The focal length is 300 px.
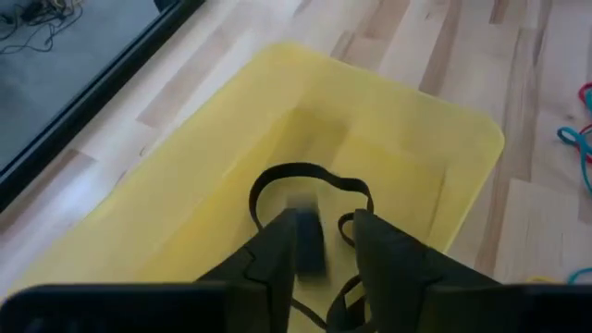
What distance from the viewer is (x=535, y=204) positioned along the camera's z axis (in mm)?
214

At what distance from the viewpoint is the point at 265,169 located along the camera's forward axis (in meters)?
0.263

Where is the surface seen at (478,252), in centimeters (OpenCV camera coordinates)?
(12.4, 5.8, 20.4)

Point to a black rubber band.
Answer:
[310,189]

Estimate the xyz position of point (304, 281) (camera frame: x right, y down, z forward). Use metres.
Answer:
(0.004, 0.079, 0.211)

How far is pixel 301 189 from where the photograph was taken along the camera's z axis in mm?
249

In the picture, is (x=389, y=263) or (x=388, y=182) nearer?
(x=389, y=263)

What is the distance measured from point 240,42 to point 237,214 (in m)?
0.225

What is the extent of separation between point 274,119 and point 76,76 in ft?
6.843

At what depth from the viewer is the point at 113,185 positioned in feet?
0.917

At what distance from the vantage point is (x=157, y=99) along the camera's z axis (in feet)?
1.089

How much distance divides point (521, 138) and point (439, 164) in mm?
72

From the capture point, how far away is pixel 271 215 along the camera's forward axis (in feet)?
0.789

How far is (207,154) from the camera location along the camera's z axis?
9.74 inches

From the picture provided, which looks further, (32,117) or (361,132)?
(32,117)

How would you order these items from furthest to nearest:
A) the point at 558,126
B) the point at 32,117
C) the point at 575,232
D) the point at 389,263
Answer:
the point at 32,117, the point at 558,126, the point at 575,232, the point at 389,263

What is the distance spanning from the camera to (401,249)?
2.88 inches

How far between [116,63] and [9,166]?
0.491ft
